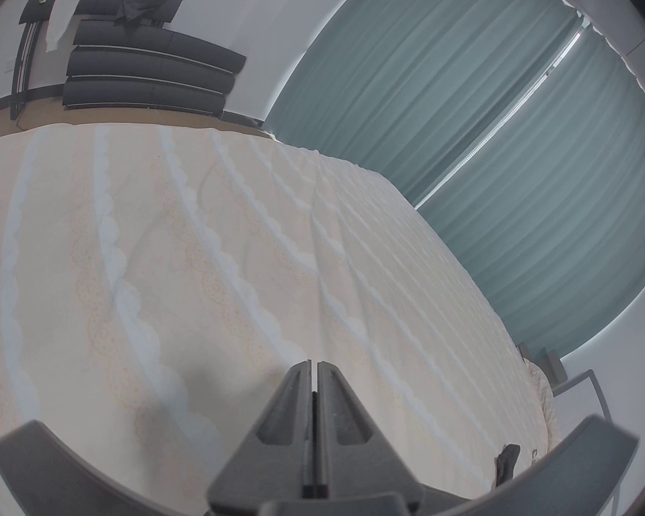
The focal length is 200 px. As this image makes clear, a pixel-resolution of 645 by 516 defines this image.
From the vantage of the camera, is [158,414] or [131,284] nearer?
[158,414]

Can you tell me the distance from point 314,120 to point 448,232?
1.339 meters

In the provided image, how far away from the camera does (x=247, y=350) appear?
0.118 metres

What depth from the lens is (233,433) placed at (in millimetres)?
80

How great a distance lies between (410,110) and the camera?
110.9cm

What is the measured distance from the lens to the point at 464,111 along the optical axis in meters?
0.944

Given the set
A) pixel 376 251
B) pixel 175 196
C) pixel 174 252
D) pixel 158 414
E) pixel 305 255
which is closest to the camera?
pixel 158 414

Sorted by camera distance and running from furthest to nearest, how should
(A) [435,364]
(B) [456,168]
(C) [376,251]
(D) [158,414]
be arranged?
(B) [456,168] → (C) [376,251] → (A) [435,364] → (D) [158,414]

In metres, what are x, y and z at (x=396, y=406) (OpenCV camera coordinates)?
(0.070, 0.136, 0.154)

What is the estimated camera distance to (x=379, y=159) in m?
1.327

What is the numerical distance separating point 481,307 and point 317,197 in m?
0.804

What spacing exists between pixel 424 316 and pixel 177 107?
1869 mm

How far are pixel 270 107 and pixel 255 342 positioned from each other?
219.4 centimetres

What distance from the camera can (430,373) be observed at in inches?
8.49

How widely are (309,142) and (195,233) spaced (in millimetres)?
1711

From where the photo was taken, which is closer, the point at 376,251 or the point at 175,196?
the point at 175,196

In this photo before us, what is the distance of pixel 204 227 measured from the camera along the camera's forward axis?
157 millimetres

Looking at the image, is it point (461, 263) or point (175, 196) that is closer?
point (175, 196)

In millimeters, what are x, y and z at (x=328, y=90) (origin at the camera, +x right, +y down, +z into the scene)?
(56, -1324, 1319)

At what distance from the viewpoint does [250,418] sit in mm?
91

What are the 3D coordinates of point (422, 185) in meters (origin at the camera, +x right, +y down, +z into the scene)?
(0.668, -0.487, 1.232)

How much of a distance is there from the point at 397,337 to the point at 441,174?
4.329 ft

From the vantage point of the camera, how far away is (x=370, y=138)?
51.51 inches
